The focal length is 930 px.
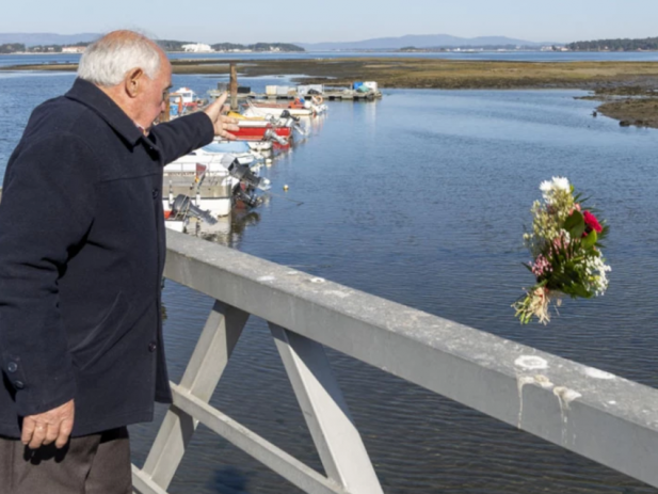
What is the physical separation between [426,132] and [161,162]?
4305 centimetres

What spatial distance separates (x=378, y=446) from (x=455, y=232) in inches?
450

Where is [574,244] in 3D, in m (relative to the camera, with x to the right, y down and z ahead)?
(0.86, -0.01, 3.27)

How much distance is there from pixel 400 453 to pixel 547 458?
5.06 ft

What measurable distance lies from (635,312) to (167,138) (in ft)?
41.5

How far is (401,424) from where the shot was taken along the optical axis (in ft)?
34.5

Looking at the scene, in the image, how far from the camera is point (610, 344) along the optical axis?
1291 centimetres

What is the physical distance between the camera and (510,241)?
19.7 metres

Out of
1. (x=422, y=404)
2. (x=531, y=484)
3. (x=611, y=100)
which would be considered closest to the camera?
(x=531, y=484)

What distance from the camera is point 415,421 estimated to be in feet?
34.7

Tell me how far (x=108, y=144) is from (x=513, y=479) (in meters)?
7.87

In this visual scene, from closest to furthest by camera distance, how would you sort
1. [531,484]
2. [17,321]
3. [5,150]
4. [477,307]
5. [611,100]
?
[17,321], [531,484], [477,307], [5,150], [611,100]

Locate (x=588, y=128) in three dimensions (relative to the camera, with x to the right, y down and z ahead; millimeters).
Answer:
(12761, -5831, 45685)

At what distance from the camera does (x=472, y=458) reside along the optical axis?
975 centimetres

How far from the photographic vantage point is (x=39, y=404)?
86.2 inches

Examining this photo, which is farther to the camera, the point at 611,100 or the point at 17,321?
the point at 611,100

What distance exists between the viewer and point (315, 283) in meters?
2.15

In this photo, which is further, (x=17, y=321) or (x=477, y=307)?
(x=477, y=307)

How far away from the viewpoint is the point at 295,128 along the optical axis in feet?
146

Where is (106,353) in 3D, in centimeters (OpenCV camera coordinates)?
(-55, 26, 233)

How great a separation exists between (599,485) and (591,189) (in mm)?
18441

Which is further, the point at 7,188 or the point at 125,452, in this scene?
the point at 125,452

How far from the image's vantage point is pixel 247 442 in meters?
2.28
